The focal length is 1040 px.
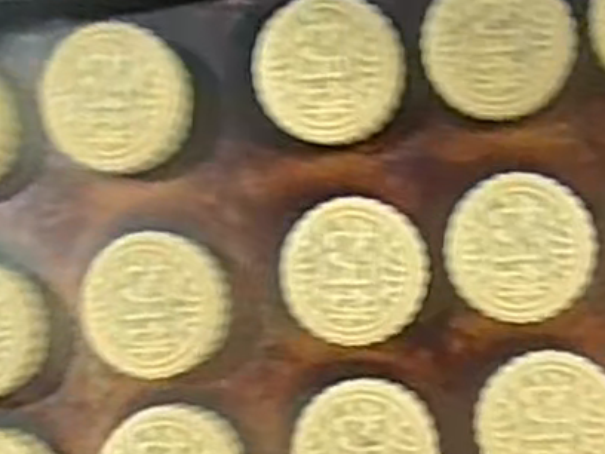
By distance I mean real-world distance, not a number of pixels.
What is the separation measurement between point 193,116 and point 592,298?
8.89 inches

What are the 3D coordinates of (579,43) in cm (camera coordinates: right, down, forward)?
(13.7, -9.1, 51.0)

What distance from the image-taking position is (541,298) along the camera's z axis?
0.496 metres

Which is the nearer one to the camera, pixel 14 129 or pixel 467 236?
pixel 467 236

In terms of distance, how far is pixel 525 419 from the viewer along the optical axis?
0.492 m

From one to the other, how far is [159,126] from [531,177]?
0.188m

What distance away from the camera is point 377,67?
0.522m

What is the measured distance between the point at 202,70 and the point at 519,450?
0.255 metres

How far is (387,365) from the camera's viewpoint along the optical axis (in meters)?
0.531

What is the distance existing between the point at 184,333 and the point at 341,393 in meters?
0.084

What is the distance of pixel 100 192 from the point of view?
557 millimetres

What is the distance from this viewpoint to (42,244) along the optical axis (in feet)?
1.860

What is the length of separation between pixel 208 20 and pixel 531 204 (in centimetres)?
19.7

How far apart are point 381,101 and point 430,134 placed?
34 mm

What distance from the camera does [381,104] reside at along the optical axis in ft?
1.719

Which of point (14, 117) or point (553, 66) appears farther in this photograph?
point (14, 117)

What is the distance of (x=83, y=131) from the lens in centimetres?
53.6

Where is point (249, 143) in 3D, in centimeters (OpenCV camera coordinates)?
(-2.6, -4.2, 54.9)

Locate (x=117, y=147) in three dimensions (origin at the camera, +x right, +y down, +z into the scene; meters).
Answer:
(-0.090, -0.038, 0.538)

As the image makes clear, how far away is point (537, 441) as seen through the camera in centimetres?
49.0
